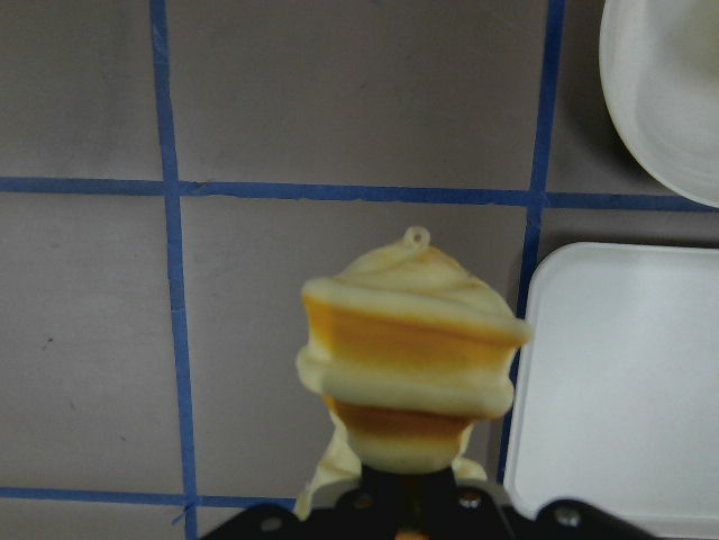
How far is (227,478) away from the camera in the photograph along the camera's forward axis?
15.70 inches

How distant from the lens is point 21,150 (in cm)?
33.6

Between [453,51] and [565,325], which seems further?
[565,325]

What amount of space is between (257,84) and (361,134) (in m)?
0.07

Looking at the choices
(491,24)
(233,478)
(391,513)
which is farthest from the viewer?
(233,478)

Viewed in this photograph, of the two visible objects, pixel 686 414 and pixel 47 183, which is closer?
pixel 47 183

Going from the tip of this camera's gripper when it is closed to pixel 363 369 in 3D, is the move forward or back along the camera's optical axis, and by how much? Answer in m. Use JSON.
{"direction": "back", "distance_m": 0.034}

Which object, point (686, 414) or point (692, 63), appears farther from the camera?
point (686, 414)

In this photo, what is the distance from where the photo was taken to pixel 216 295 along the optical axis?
36.0 centimetres

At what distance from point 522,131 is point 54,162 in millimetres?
301

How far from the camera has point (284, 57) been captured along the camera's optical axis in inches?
12.59

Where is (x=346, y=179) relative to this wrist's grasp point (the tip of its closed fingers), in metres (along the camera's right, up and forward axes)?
(-0.022, 0.116, 0.178)

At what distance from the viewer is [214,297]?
1.184 feet

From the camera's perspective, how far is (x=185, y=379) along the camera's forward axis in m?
0.38

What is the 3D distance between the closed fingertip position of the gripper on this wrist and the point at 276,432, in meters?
0.25

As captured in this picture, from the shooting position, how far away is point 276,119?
0.33 metres

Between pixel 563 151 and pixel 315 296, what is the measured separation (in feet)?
0.85

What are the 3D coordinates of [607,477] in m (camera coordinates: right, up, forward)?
(0.185, -0.156, 0.392)

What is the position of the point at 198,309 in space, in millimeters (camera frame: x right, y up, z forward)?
(-114, -28, 363)

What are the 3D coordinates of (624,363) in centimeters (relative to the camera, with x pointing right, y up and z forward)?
(18.5, -6.6, 36.8)

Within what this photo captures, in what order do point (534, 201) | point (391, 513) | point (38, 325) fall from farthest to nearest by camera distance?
point (38, 325) → point (534, 201) → point (391, 513)

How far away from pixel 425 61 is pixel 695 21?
0.16 meters

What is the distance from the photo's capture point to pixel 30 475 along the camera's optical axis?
40.1 cm

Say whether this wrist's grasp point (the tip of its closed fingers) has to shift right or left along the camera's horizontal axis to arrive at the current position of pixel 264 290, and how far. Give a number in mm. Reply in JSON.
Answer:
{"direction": "left", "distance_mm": 79}

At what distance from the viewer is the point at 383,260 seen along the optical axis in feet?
0.46

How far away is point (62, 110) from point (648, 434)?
1.510 ft

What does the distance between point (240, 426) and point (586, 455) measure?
0.26 metres
